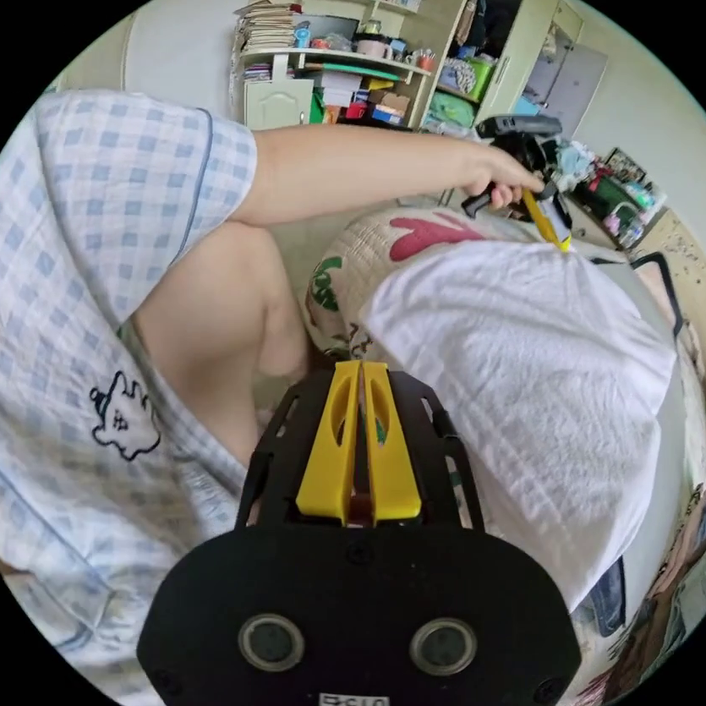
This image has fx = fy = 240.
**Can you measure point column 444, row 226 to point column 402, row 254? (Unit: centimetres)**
roughly 7.8 centimetres

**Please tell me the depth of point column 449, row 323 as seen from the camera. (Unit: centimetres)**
roughly 18.1 centimetres

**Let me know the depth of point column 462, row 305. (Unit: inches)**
roughly 7.3 inches

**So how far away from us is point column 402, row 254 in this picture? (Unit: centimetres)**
roughly 23.1 centimetres

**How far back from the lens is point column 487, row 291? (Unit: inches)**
roughly 7.4 inches

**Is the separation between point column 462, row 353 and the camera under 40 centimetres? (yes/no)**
yes

